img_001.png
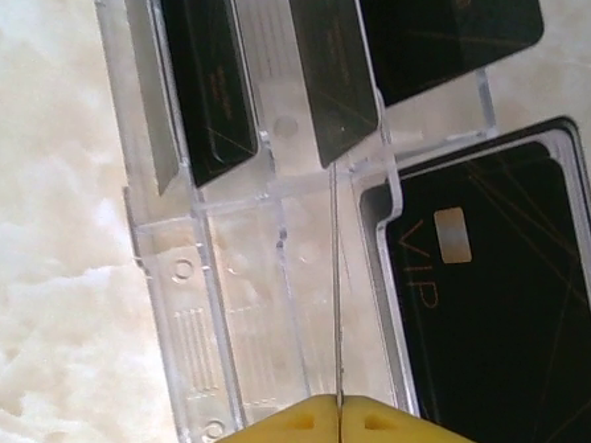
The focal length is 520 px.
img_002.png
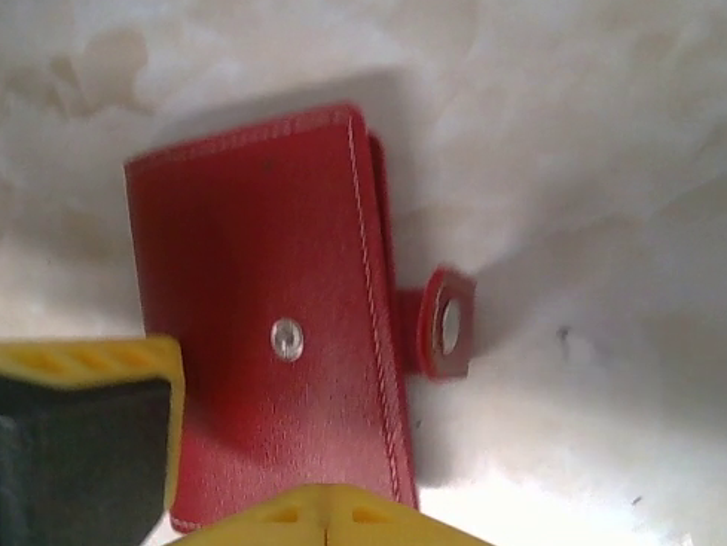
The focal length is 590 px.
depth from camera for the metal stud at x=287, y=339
Maybe 139 mm.
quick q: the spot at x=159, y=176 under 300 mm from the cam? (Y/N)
Y.
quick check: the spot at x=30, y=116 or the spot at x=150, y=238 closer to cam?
The spot at x=150, y=238 is the nearer one.
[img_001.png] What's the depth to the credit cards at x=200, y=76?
I'd say 141 mm.
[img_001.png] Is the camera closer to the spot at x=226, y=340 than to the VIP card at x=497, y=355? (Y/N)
N.
